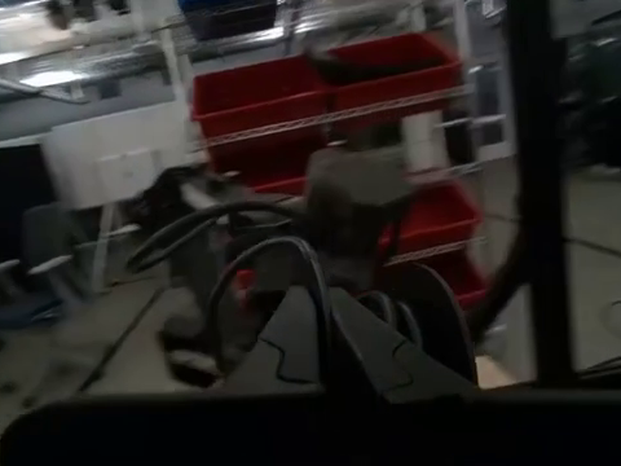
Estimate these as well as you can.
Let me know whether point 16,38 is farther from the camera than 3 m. yes
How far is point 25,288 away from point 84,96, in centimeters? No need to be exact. About 270 cm.
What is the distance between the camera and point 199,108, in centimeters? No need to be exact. Looks like 176 cm.
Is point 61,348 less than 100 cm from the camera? no
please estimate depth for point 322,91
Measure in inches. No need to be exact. 66 in.
